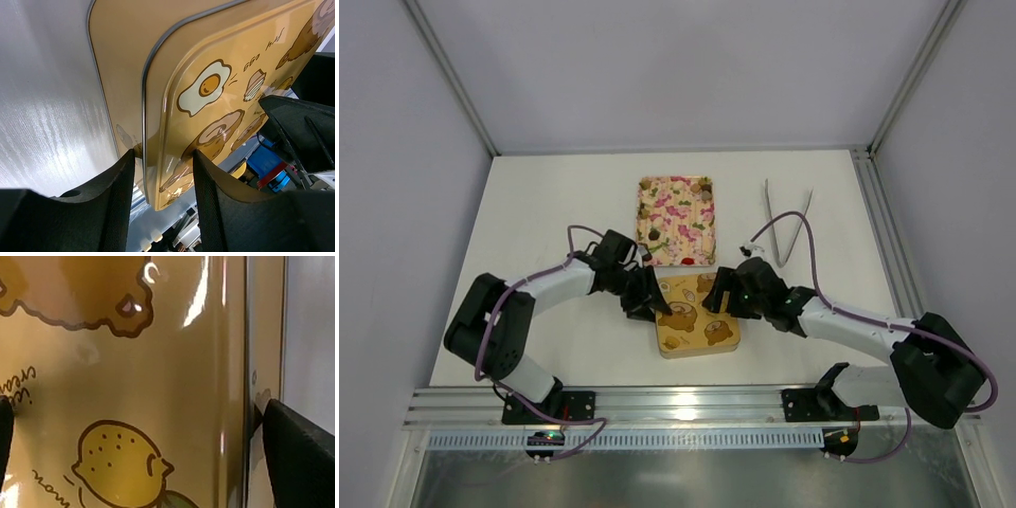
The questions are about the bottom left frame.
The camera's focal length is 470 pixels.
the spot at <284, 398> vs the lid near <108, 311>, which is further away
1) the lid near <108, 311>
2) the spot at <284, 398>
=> 2
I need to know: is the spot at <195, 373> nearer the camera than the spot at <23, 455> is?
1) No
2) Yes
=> 2
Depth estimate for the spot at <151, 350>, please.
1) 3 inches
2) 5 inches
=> 2
